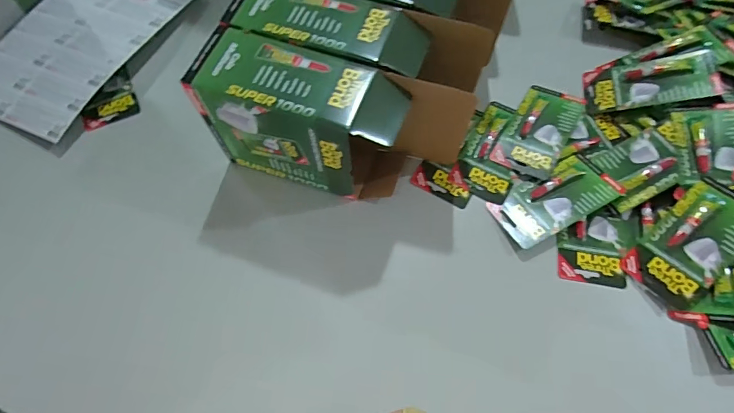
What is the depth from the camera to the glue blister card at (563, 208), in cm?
56.2
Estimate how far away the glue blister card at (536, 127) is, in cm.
61.4
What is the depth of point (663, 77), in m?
0.61
